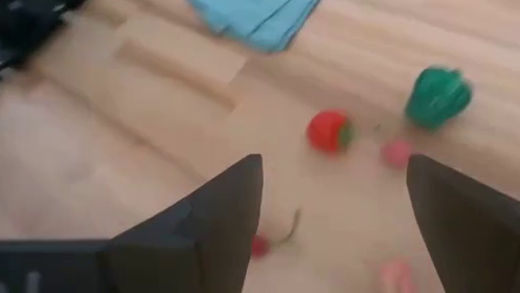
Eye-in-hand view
How big is the gap between the gripper tips and the light blue cloth located at (255, 0) in mm? Answer in JSON.
Answer: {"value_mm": 349}
Compute the x-y correction (end-effector frame, no approach) needed to point the gripper at the red cherry located at (261, 247). In mm, please. Answer in JSON. Positive means right and up.
Answer: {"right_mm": -51, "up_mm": -154}
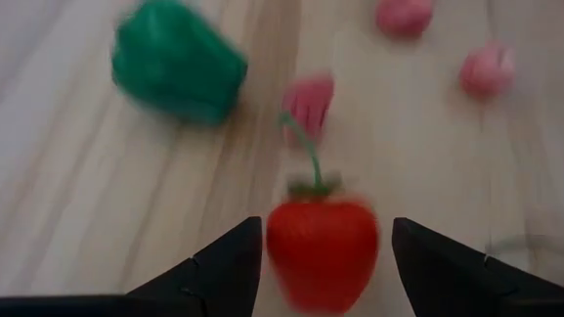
How big is the gap between the gripper tips and the red toy strawberry located at (322, 225) in mm? Answer in JSON.
Answer: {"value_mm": 12}
